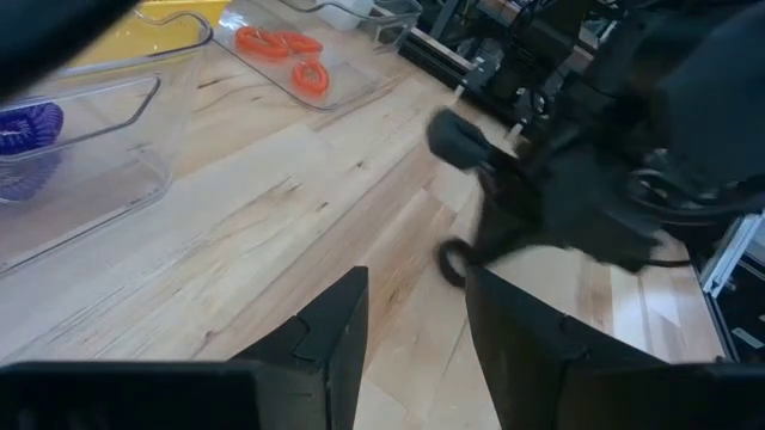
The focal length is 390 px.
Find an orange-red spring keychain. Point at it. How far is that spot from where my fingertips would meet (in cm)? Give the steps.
Where the fingertips would meet: at (421, 286), depth ≈ 11.0 cm
Orange-red spring keychain: at (308, 72), depth ≈ 44.6 cm
Forward = object depth − fingertip depth = 44.6 − 11.0 = 33.6 cm
Right of the fingertips ≈ -9.8 cm
Down from the fingertips ≈ -18.9 cm
Straight-line distance = √(forward² + right² + down²) = √(33.6² + (-9.8)² + (-18.9)²) = 39.8 cm
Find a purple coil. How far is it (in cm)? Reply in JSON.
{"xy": [30, 124], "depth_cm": 22.1}
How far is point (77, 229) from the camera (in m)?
0.215
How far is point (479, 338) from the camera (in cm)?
9.5
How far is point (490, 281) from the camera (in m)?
0.095
